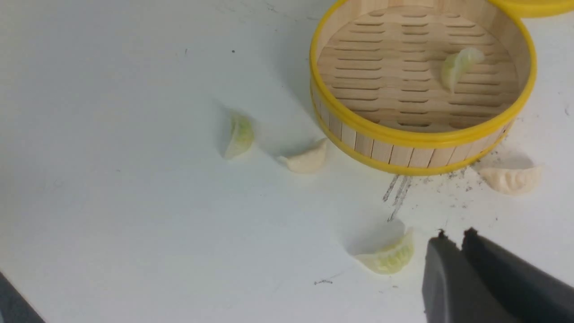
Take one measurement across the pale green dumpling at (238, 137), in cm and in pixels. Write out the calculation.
Actual size ≈ 2.5 cm
Edge pixels: (231, 136), (253, 140)
Size in the image = √((253 − 231)² + (140 − 136)²) = 22 px
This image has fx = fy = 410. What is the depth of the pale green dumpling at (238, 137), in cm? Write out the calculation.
Distance from the camera = focal length × actual size ÷ size in the image = 410 × 2.5 ÷ 22 = 46.6 cm
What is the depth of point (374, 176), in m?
0.423
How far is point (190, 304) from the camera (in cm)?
37.5
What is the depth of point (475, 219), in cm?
39.1
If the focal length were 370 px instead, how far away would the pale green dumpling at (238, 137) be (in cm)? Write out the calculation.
Distance from the camera = focal length × actual size ÷ size in the image = 370 × 2.5 ÷ 22 = 42.0 cm
